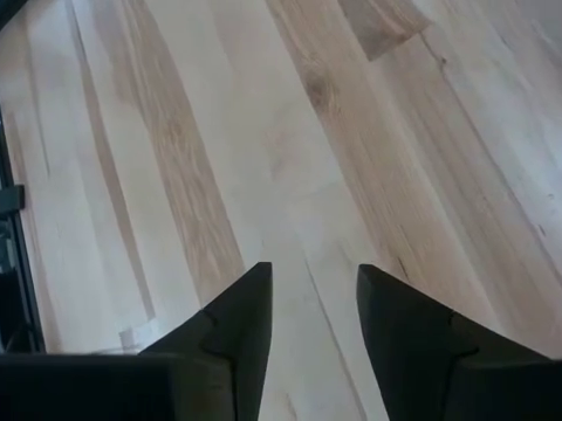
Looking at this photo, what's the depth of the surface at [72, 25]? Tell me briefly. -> Looks like 374 millimetres.
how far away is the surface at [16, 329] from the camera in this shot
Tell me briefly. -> Looks like 363 millimetres.
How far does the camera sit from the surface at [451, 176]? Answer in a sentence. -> I'd say 206 millimetres.
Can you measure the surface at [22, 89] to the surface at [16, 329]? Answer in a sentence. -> They're about 247 millimetres apart.
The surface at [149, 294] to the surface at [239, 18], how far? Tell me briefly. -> Around 221 millimetres.
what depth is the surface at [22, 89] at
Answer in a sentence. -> The depth is 403 millimetres.
